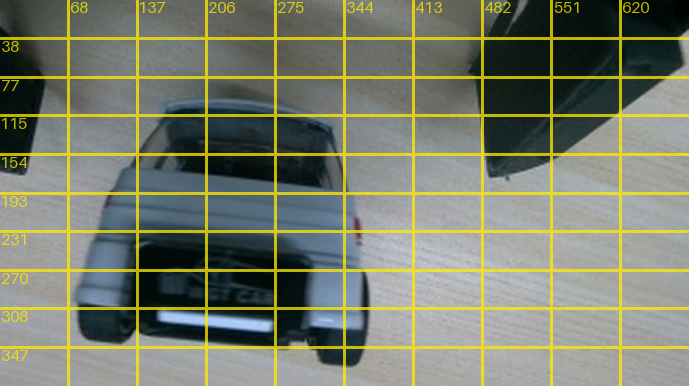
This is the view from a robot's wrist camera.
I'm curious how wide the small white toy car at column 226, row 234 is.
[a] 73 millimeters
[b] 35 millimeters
b
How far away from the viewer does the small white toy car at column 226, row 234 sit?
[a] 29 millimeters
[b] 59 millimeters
b
